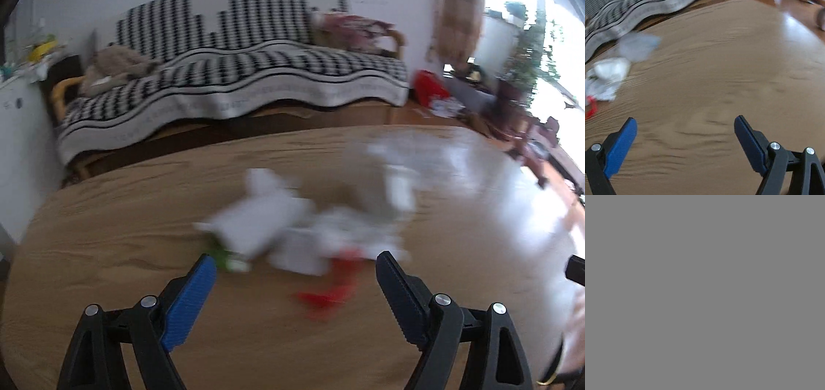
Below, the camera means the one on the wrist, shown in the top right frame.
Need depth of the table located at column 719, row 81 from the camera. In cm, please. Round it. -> 24 centimetres
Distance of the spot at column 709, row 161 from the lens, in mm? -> 177 millimetres
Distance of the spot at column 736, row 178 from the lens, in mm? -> 157 millimetres
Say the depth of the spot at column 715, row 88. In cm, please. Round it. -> 23 centimetres
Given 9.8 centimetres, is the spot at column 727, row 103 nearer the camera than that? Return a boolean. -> False
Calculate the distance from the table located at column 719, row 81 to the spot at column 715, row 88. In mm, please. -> 15 millimetres
